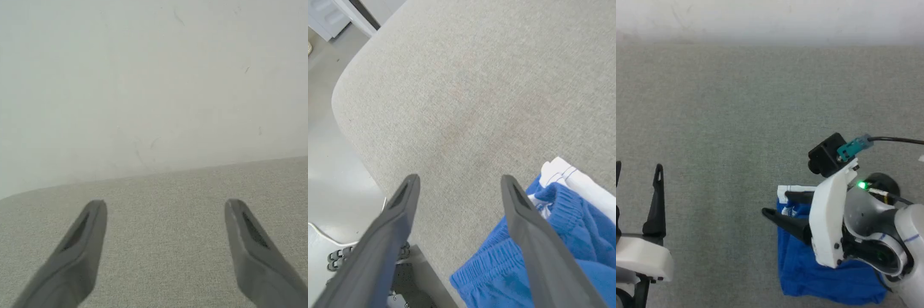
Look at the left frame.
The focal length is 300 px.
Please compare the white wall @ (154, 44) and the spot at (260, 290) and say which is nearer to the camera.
The spot at (260, 290) sits closer.
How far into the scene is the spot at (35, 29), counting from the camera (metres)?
It's about 0.546 metres away.
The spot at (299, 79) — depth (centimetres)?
About 56.3 centimetres.
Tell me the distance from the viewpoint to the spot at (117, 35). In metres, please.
Maybe 0.543 metres.
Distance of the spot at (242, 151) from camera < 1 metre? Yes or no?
yes
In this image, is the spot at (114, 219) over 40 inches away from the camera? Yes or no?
no
